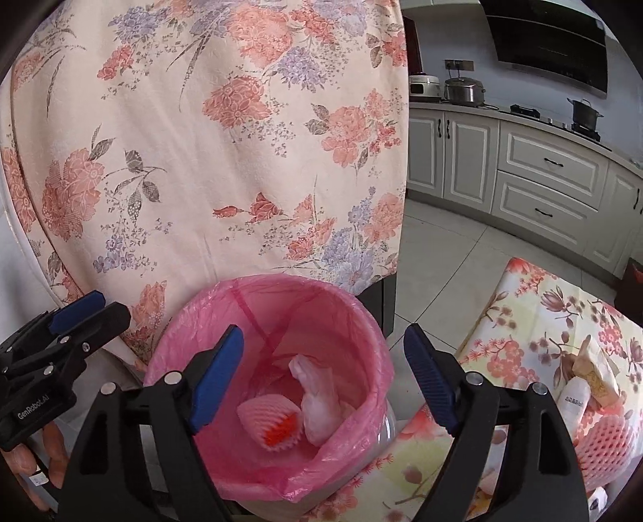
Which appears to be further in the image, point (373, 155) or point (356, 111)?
point (373, 155)

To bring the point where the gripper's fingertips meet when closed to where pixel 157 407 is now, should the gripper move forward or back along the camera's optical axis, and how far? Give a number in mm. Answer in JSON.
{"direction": "back", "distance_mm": 74}

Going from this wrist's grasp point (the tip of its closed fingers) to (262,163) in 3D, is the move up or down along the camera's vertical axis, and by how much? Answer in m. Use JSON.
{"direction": "up", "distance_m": 0.173}

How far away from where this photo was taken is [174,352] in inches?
9.06

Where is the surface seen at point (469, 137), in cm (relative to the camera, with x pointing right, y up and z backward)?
(91.8, 80.1, -120.3)

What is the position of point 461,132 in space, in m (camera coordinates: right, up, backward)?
(0.877, 0.842, -1.224)

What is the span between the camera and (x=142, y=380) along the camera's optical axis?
10.30 inches

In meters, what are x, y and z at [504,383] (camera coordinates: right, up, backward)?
(0.202, -0.131, -0.196)

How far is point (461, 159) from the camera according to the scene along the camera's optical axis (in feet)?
4.388

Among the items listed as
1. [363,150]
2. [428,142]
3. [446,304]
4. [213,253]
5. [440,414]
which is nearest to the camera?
[440,414]

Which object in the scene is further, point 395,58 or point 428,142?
point 428,142

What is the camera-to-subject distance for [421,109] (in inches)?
52.49

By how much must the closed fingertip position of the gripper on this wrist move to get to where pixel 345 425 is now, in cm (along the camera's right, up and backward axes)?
(1.3, -6.9, -0.9)

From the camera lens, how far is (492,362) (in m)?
0.221

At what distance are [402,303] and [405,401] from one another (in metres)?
0.472

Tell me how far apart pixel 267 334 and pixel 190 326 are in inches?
4.70

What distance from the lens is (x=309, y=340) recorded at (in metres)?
0.330

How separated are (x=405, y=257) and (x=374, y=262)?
0.842 metres

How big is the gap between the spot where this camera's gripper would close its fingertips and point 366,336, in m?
0.089

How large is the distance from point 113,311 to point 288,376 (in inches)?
12.95

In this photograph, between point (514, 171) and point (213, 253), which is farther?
point (514, 171)

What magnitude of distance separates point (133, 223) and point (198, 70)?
205 mm

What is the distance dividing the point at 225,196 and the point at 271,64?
0.651 feet

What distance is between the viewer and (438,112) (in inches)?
49.69

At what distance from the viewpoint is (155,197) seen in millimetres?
245

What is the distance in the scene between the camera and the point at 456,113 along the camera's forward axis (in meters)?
1.170

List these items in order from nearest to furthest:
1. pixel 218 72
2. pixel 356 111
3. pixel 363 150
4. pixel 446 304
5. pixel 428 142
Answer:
pixel 218 72 < pixel 356 111 < pixel 363 150 < pixel 446 304 < pixel 428 142
